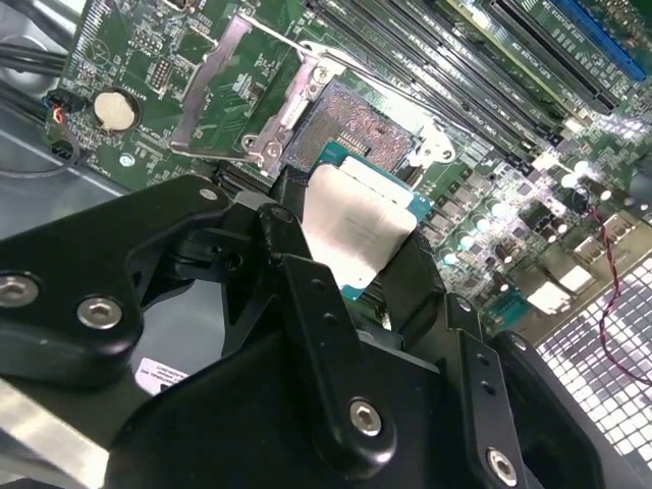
Give an estimate of the distance between the open socket located at (351, 121) and the cpu located at (351, 219). Use inches. A rough figure will do. Tell me briefly.
Estimated: 3 inches.

Which is farther out, the open socket located at (351, 121) or the cpu located at (351, 219)? Tell me briefly.
My answer is the open socket.

I'd like the distance from the camera to the spot at (560, 357). Use inches. A rough figure will do. Tell me briefly.
The depth is 9 inches.

Give the depth of the spot at (477, 249) relative to the camera. Use inches. A rough figure will do. Tell me briefly.
10 inches or so.

How long would a straight line from the spot at (551, 380) to the spot at (541, 257) be? Use inches. A rough figure will do. Tell me briefly.
Roughly 7 inches.

What's the camera's distance to the spot at (60, 60)? Use inches. A rough figure will do. Tell me briefly.
Looks like 8 inches.

